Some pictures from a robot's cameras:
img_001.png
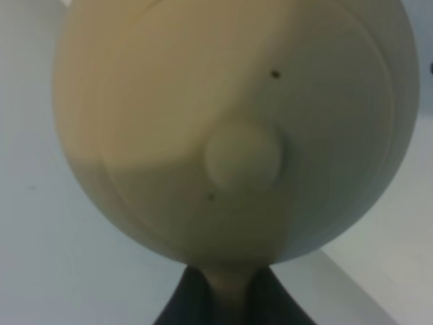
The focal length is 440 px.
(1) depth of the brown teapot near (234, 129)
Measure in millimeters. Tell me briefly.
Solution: The brown teapot near (234, 129) is at a depth of 86 millimetres.
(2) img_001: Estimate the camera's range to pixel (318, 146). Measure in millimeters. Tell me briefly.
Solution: The distance from the camera to pixel (318, 146) is 90 millimetres.
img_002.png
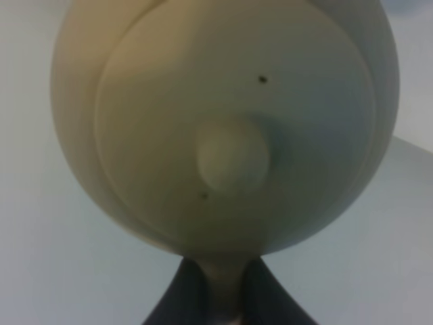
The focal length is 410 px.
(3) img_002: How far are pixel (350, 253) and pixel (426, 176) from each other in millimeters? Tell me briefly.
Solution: The 3D distance between pixel (350, 253) and pixel (426, 176) comes to 88 millimetres.
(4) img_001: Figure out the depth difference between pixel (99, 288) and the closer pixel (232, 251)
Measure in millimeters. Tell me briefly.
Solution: The extra depth of pixel (99, 288) over pixel (232, 251) is 230 millimetres.
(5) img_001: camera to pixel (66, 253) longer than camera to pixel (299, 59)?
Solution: yep
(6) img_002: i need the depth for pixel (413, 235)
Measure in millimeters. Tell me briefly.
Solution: The distance between the lens and pixel (413, 235) is 348 millimetres.
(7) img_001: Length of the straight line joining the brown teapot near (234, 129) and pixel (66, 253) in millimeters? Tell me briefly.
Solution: The brown teapot near (234, 129) and pixel (66, 253) are 274 millimetres apart.
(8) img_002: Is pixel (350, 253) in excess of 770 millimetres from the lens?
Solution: nope
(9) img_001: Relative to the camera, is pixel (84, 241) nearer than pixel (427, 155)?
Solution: nope
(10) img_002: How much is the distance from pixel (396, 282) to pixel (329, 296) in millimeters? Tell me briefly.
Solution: Taking depth into account, pixel (396, 282) and pixel (329, 296) are 59 millimetres apart.
